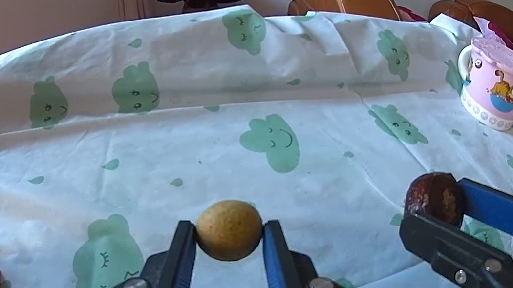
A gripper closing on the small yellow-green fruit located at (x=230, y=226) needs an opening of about 25 mm.
